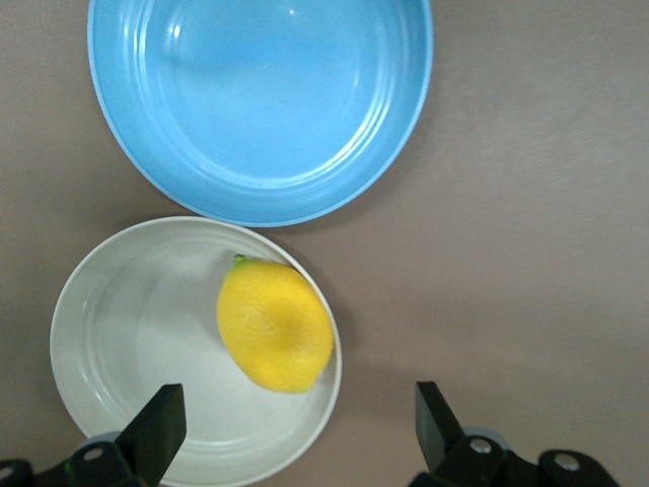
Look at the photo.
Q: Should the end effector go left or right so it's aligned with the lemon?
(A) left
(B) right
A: (A) left
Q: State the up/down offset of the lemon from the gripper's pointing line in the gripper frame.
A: 0.009 m up
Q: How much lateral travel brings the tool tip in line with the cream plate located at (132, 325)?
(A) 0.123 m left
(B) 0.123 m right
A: (A) 0.123 m left
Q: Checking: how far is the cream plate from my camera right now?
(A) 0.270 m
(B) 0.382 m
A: (A) 0.270 m
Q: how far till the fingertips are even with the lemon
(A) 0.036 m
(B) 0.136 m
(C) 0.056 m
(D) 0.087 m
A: (C) 0.056 m
